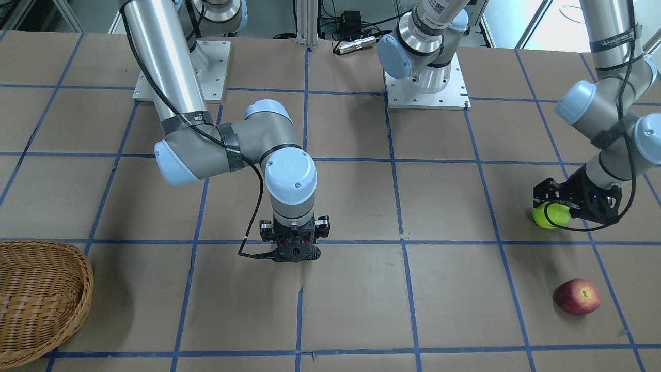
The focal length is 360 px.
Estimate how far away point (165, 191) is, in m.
0.903
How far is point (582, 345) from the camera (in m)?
0.768
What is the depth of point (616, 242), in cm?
89.6
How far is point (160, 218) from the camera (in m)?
0.864
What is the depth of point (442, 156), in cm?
99.4
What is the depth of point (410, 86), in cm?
110.3
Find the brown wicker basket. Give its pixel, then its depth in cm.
(46, 287), 75.8 cm
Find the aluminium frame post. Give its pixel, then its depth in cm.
(307, 11), 108.9 cm
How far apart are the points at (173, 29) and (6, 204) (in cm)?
68.7
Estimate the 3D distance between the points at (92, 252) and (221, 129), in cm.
50.4
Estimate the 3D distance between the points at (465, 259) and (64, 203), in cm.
97.3
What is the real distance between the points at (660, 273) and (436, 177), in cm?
56.6
